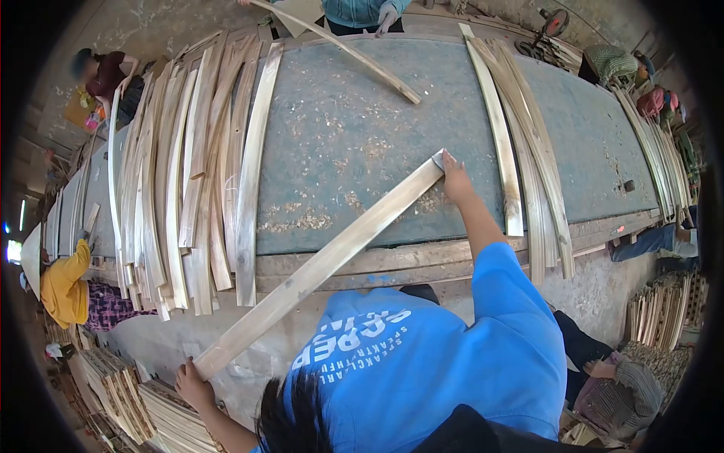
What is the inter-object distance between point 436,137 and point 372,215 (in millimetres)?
326

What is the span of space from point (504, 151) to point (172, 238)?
105.6 centimetres

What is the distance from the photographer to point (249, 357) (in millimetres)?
1309

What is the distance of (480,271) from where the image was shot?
1.205 feet

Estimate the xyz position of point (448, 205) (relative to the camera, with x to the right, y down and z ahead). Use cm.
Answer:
(23.8, -5.7, 59.9)

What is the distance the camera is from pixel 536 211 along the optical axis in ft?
1.790

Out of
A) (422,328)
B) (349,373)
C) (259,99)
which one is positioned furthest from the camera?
(259,99)

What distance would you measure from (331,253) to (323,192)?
197 mm

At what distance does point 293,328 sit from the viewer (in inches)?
51.61

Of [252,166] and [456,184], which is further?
[252,166]

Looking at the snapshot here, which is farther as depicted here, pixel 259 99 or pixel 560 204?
pixel 259 99

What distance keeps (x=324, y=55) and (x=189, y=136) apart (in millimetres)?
597

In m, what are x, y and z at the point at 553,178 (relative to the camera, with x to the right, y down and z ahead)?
(0.623, -0.154, 0.547)

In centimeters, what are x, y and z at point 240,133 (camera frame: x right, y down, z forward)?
(-38.9, -29.7, 63.2)

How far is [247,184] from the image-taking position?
594 mm

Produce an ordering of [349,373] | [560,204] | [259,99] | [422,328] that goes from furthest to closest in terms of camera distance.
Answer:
1. [259,99]
2. [560,204]
3. [422,328]
4. [349,373]

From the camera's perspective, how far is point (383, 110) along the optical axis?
2.129 feet

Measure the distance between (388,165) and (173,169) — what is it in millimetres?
714

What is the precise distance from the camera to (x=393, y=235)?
1.901 ft

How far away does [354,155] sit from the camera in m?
0.628

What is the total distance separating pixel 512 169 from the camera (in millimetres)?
575

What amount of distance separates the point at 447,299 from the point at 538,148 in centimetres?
102.2

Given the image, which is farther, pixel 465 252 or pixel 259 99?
pixel 259 99
